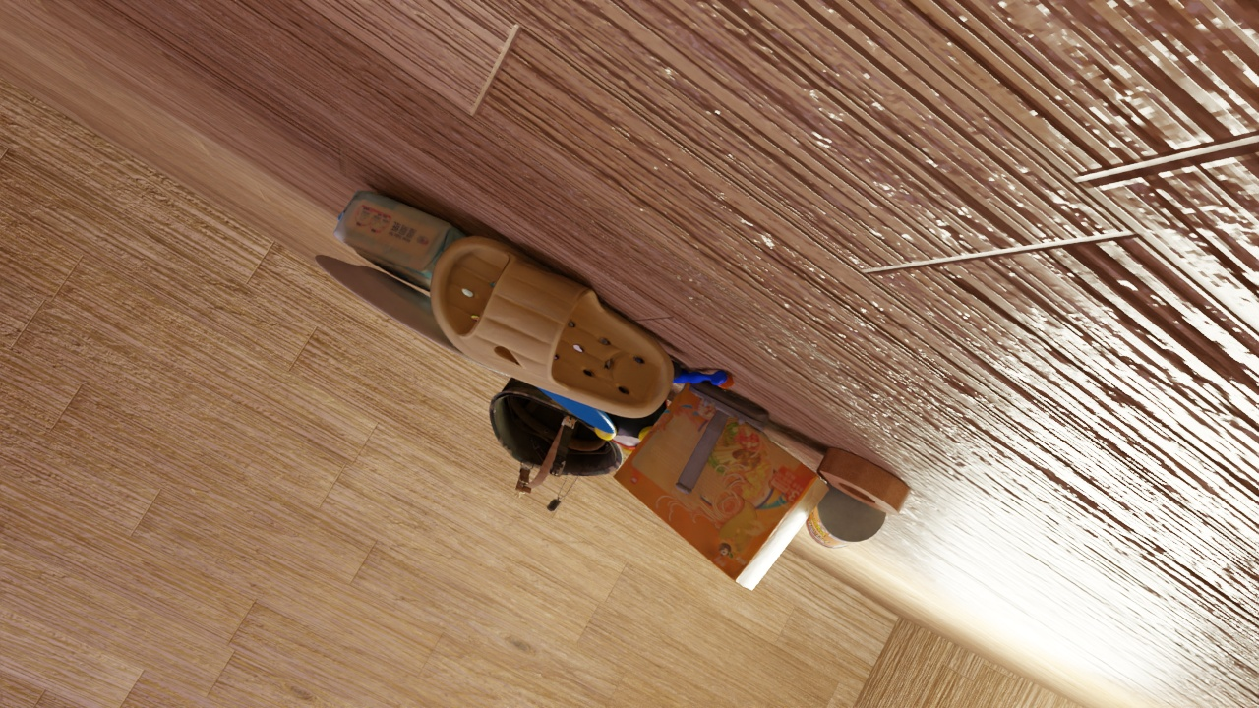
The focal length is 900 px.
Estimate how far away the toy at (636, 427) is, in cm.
123.3
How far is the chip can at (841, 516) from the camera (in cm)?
109.2
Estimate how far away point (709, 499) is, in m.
0.978
